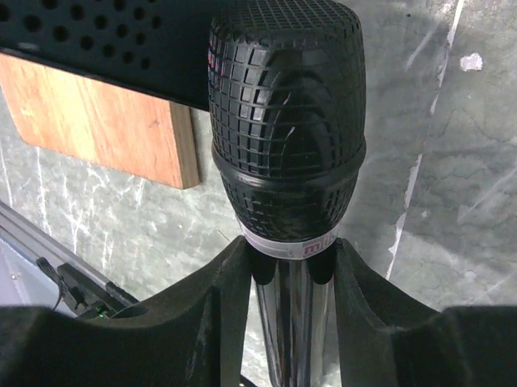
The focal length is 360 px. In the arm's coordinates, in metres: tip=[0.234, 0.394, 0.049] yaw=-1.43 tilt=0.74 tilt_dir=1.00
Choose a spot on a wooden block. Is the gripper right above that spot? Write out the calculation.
Wooden block: at (85, 118)
Spot straight below the gripper: (338, 211)
Gap right in the image ≈ -0.190 m
Gap up in the image ≈ 0.028 m
Image right, in the arm's axes = (cos(yaw), sin(yaw)) = (cos(-1.43), sin(-1.43)) = (0.140, -0.990)
Image up, in the arm's axes = (-sin(yaw), cos(yaw)) = (0.990, 0.140)
Move = gap right × image right + gap up × image up = -0.190 × (0.140, -0.990) + 0.028 × (0.990, 0.140) = (0.001, 0.192) m
New position = tip + move = (0.234, 0.394) + (0.001, 0.192) = (0.235, 0.586) m
Distance to move = √(0.001² + 0.192²) = 0.192 m
Lined up (within 0.02 m)? 0.192 ≥ 0.02, so no
